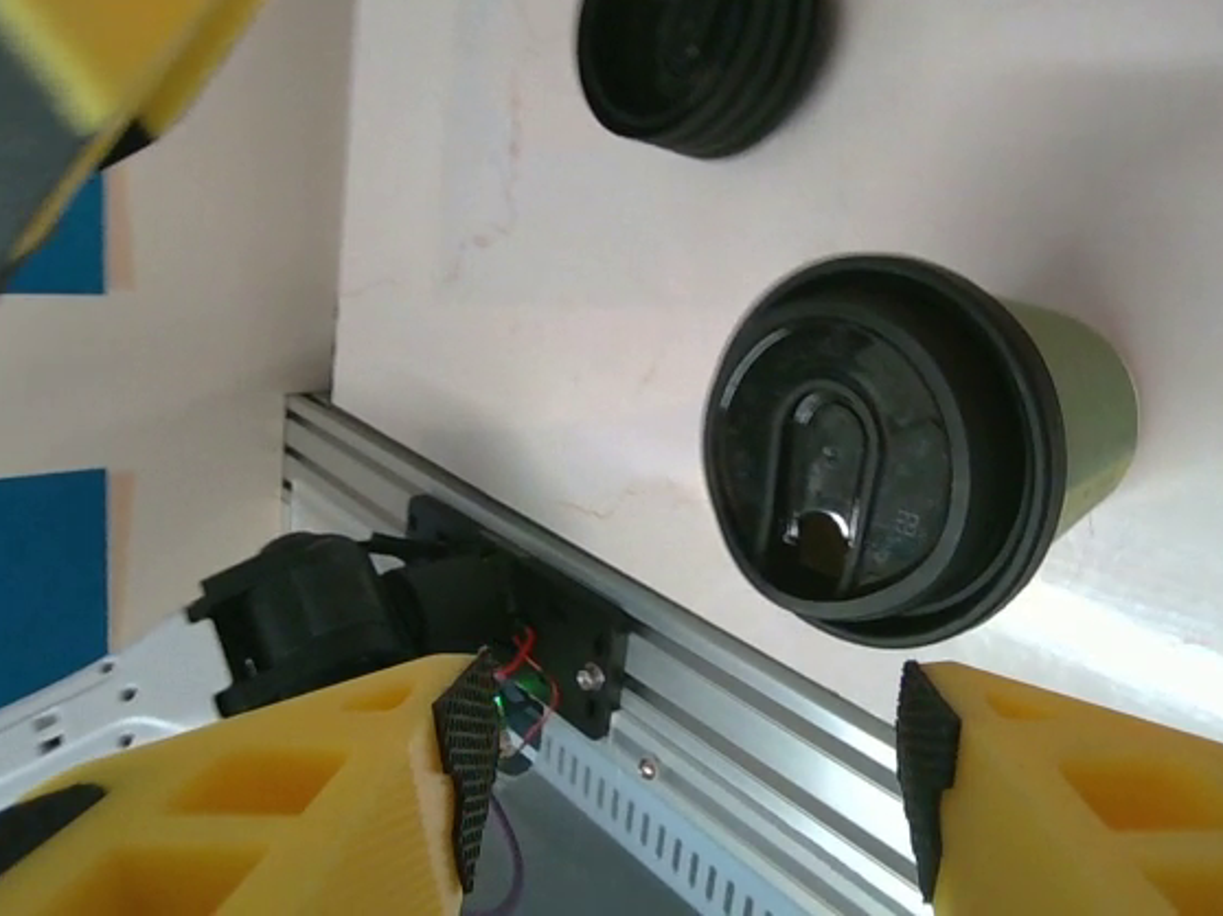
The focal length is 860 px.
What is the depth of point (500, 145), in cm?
46.8
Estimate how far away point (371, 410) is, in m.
0.592
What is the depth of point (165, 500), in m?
0.639
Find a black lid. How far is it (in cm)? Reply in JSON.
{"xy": [888, 439], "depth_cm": 17.7}
